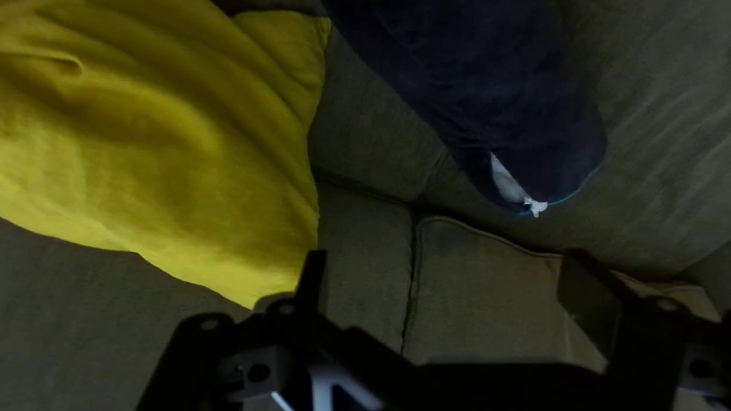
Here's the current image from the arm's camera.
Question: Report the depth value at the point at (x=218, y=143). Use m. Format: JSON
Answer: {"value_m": 0.401}

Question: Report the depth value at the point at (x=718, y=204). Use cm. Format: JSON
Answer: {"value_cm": 71.2}

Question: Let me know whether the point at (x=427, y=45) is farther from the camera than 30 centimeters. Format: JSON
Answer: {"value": true}

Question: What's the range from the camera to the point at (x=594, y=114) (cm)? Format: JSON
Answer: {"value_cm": 50.6}

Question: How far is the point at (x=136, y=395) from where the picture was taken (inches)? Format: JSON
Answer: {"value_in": 18.0}

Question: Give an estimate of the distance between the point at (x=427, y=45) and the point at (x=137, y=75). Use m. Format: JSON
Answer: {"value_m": 0.264}

